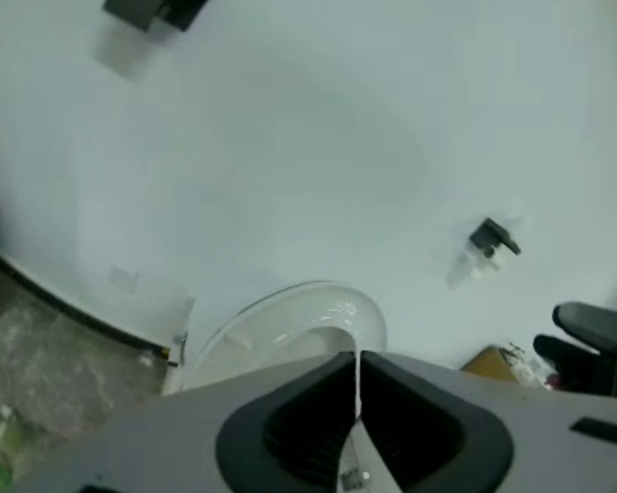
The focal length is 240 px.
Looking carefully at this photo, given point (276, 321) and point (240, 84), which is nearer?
point (276, 321)

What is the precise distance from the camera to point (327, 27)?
37.2 centimetres

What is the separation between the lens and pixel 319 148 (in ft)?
1.68

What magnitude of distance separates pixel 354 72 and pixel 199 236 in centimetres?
53.3

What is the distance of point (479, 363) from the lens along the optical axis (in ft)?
3.77

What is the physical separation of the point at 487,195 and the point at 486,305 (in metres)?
0.59

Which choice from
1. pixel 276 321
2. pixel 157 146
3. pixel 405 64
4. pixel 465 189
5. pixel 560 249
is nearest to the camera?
pixel 276 321

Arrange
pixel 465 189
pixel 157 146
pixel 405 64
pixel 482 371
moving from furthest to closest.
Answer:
pixel 482 371 > pixel 465 189 > pixel 157 146 > pixel 405 64

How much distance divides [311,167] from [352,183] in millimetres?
108

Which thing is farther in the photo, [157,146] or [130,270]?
[130,270]

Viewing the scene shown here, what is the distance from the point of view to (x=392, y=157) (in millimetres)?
530

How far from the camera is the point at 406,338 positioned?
945mm

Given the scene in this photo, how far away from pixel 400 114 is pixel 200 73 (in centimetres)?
44.0

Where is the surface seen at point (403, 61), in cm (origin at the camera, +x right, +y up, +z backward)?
(19.2, 40.4, -40.6)

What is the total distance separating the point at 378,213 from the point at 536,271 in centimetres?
95.5

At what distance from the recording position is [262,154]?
1.675 feet

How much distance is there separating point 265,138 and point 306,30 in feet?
0.78

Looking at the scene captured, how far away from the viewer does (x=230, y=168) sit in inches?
20.58

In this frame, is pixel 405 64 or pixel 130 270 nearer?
pixel 405 64

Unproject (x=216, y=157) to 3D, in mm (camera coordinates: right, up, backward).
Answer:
(-208, 192, -507)

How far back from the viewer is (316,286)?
1.193 feet

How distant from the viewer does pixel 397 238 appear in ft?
2.16

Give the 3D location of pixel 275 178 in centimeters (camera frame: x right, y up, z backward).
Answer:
(-7.9, 15.5, -54.2)
